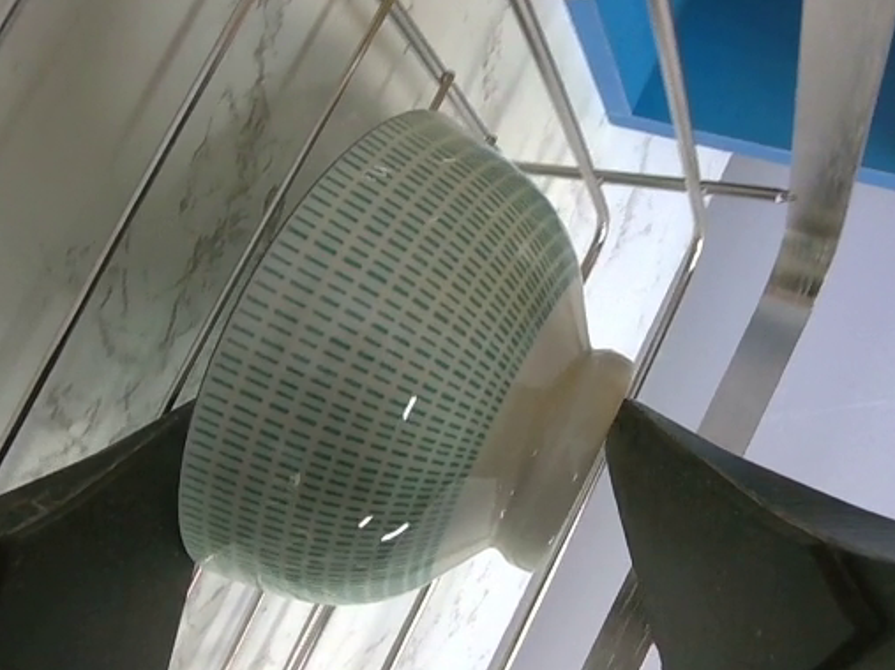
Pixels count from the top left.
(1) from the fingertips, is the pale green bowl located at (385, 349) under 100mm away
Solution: Yep.
